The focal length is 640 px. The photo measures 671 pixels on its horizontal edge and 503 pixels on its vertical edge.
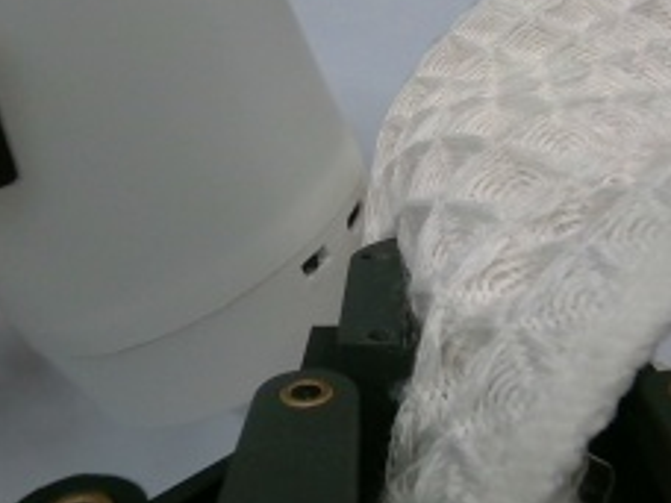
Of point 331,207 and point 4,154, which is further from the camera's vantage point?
point 331,207

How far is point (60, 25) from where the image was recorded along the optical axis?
93 mm

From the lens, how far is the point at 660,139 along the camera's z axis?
77 mm

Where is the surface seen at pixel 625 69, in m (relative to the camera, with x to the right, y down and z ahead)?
(0.041, -0.026, 0.086)

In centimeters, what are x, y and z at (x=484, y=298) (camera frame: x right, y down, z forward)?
(1.8, 0.6, 7.5)

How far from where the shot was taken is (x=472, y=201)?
8.4 cm

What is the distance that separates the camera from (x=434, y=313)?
0.078m

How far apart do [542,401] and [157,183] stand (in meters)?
0.075

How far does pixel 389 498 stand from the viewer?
7.4 cm

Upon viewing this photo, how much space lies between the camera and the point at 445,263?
8.3cm

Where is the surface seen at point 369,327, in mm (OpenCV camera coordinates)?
(5, 10, 85)

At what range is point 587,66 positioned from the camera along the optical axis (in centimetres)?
8.8

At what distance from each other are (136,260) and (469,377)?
7.1 cm

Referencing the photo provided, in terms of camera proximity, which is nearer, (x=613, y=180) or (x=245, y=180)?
(x=613, y=180)

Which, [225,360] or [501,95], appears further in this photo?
[225,360]

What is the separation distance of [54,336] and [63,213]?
32mm

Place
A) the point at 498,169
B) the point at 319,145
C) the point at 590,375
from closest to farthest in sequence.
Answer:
1. the point at 590,375
2. the point at 498,169
3. the point at 319,145

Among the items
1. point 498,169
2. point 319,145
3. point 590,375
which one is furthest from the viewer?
point 319,145

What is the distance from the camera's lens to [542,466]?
61mm

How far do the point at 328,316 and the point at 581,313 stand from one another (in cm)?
7.9

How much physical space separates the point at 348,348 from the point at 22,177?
5.8cm

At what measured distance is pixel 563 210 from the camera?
0.076 m

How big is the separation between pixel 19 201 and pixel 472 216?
0.071 meters
